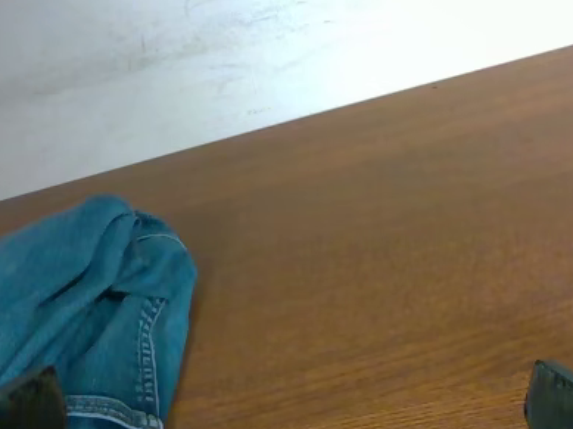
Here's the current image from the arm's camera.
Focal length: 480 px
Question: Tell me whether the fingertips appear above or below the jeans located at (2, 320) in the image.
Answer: below

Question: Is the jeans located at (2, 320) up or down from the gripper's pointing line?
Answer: down

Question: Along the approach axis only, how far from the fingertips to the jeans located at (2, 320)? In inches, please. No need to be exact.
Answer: roughly 6 inches

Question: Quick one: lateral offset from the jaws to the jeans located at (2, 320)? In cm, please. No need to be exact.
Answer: left: 18 centimeters

